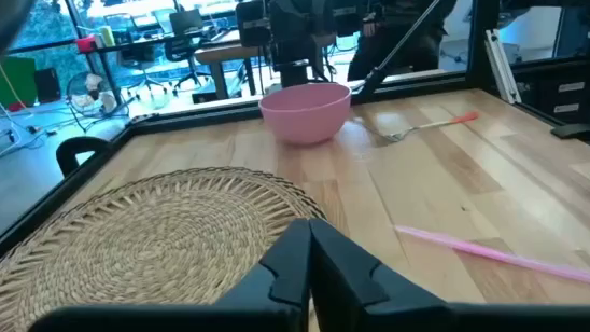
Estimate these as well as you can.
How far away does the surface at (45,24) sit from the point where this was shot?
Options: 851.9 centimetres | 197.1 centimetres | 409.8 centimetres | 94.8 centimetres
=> 409.8 centimetres
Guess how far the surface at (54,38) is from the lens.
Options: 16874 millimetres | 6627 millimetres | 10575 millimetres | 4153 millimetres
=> 4153 millimetres
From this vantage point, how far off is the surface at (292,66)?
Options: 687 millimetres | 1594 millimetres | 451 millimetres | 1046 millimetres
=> 687 millimetres
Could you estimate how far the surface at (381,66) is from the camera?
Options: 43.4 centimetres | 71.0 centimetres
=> 71.0 centimetres
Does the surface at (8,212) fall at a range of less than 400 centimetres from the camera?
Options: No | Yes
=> Yes
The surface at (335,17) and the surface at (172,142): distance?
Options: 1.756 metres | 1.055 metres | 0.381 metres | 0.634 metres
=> 0.381 metres
